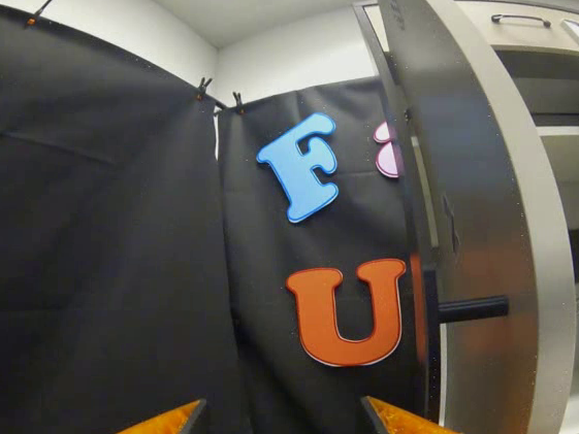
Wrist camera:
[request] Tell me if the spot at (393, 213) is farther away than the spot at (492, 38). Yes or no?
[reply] yes
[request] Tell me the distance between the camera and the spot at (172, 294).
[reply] about 0.739 metres
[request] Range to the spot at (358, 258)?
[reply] about 0.889 metres
